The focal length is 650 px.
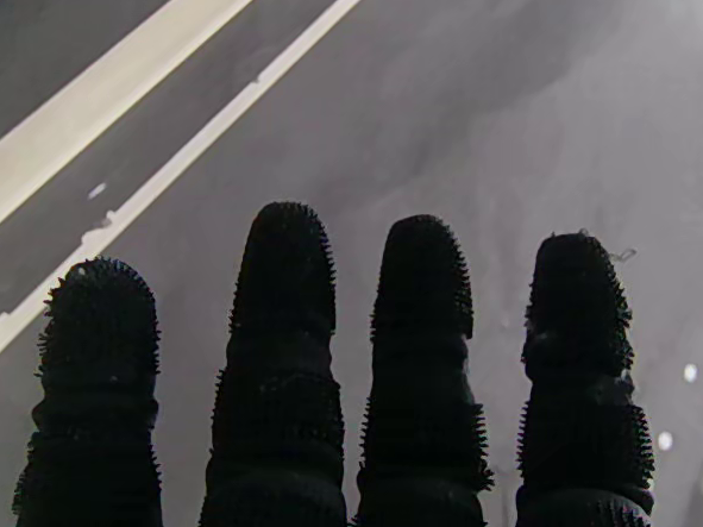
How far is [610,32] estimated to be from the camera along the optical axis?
2.362 ft

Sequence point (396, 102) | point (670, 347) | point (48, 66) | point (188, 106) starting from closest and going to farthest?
point (48, 66)
point (188, 106)
point (396, 102)
point (670, 347)

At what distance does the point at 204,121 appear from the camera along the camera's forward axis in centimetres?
51.9

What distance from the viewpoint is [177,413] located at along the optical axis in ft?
1.667

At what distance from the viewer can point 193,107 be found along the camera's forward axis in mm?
515

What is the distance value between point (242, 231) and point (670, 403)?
547 millimetres

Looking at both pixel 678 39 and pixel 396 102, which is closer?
pixel 396 102

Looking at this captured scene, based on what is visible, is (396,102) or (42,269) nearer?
(42,269)

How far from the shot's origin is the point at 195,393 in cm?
51.5

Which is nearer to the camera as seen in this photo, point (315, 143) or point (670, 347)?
point (315, 143)

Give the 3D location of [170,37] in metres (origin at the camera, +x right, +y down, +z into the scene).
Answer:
(-0.138, -0.175, 0.506)

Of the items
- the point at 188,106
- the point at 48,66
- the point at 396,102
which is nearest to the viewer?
the point at 48,66

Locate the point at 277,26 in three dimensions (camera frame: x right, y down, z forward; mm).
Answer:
(-61, -200, 546)

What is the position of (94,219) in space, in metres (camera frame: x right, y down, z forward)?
(-0.184, -0.033, 0.484)

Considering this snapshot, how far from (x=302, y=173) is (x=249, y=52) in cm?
10.7

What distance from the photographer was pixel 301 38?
556mm

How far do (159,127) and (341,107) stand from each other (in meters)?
0.158

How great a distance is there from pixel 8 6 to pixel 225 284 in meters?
0.246

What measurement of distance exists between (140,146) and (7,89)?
92mm

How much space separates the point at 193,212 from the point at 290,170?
0.089m

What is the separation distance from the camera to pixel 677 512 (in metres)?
0.749

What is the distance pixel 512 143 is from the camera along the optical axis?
658 millimetres

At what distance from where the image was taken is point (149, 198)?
0.502m
